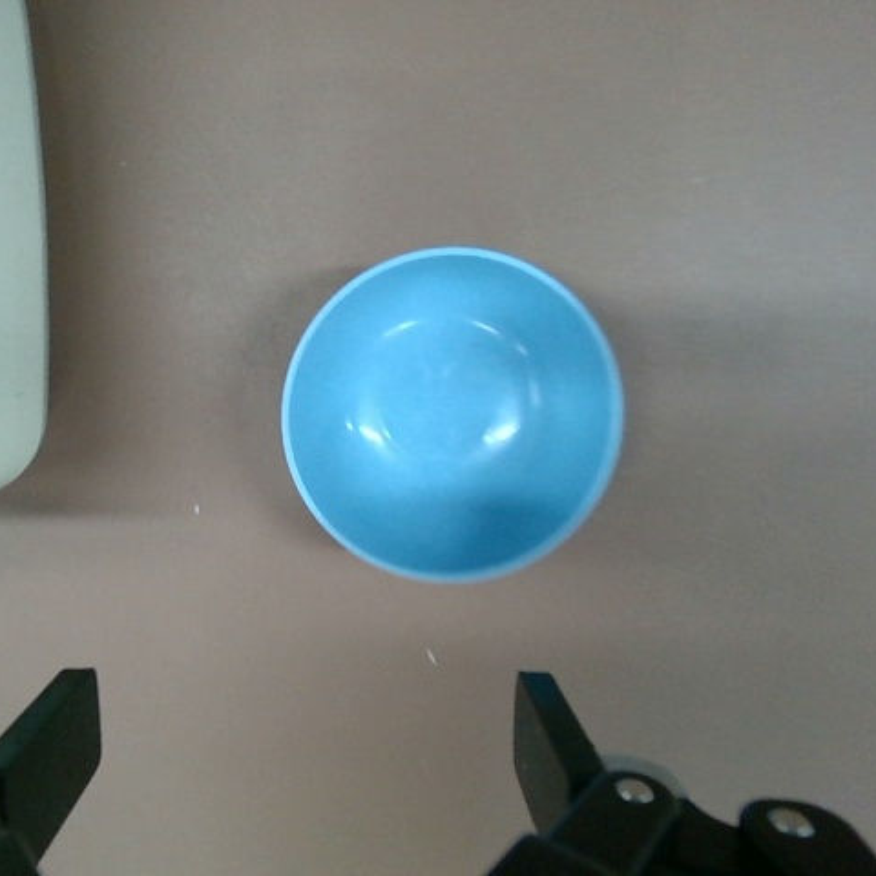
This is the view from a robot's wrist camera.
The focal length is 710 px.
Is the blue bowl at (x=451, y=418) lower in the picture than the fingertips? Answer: no
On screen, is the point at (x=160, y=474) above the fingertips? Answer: yes
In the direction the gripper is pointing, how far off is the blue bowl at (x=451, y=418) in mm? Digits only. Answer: 167
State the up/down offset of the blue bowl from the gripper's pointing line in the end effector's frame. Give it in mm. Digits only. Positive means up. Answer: 60
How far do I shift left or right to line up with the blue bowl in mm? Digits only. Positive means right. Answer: 56
